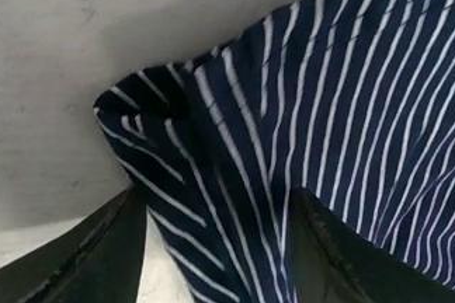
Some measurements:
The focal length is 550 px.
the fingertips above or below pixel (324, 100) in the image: below
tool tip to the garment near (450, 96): 0.075 metres
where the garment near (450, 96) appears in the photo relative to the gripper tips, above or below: above
